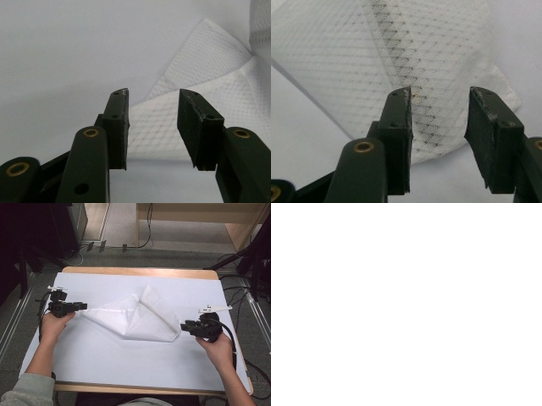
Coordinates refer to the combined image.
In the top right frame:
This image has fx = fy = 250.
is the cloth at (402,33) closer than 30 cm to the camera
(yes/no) yes
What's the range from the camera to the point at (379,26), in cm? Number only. 18.8
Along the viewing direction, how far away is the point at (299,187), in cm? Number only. 19.1
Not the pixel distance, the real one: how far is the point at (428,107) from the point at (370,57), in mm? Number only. 58
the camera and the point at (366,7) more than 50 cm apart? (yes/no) no
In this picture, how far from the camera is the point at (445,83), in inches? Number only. 6.9
